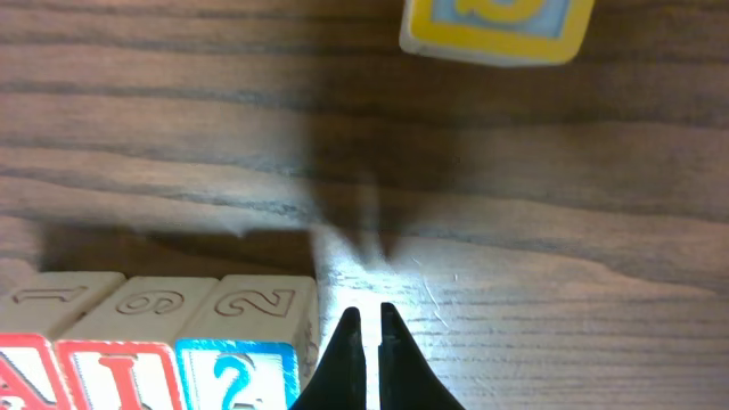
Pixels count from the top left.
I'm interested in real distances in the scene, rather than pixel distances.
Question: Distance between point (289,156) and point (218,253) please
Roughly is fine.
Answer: Around 39 millimetres

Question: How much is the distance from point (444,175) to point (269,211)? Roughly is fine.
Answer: Around 51 millimetres

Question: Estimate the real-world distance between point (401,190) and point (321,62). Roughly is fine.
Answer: Around 40 millimetres

